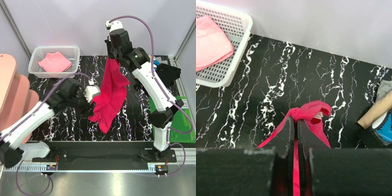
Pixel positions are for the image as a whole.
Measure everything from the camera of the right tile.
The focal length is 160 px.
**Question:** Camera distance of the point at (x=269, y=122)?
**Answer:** About 51.7 cm.

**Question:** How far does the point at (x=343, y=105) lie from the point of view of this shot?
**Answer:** About 54.0 cm.

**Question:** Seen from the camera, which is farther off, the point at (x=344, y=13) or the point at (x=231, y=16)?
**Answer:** The point at (x=231, y=16).

